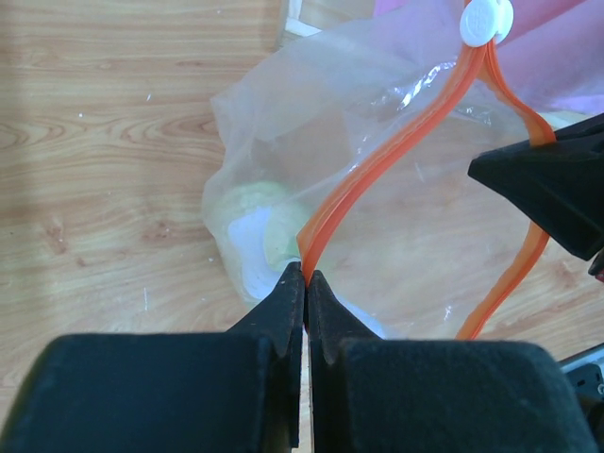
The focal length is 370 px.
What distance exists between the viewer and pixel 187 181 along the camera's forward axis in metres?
0.37

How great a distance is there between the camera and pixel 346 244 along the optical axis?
1.395ft

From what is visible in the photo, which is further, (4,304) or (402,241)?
(402,241)

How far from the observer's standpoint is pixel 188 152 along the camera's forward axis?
0.38 meters

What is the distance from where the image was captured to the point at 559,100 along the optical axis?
0.27m

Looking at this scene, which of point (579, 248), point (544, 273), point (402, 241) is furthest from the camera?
point (544, 273)

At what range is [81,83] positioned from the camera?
0.35m

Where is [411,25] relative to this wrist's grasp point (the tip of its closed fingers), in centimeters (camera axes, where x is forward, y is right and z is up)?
(14.3, 8.3, 18.2)

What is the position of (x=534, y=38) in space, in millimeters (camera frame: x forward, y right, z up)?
(245, 153, 129)

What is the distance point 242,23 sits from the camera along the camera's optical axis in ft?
1.33

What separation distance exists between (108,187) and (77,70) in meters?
0.12

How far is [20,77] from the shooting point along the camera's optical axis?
1.095 ft

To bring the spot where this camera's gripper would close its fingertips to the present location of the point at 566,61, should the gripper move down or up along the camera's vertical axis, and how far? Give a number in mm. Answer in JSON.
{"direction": "up", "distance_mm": 128}

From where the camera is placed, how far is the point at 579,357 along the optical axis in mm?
530

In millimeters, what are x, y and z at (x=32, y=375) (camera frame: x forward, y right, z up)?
(33, -25, -13)

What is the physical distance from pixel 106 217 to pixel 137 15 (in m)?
0.21

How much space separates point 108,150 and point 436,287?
0.40 m

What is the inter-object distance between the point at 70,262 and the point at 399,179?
0.36 meters

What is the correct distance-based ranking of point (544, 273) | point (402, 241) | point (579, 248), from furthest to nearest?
point (544, 273) > point (402, 241) > point (579, 248)

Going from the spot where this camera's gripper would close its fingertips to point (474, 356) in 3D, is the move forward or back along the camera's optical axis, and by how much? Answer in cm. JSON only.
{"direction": "back", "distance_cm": 11.5}

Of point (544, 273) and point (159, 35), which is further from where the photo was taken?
point (544, 273)

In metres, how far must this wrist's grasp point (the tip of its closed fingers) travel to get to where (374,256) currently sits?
0.30

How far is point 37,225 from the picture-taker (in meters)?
0.33

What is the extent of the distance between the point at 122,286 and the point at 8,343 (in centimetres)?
10.0

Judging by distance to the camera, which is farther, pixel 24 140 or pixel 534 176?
pixel 24 140

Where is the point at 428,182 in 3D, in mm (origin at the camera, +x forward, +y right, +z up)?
(470, 155, 60)

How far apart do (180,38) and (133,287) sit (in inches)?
10.26
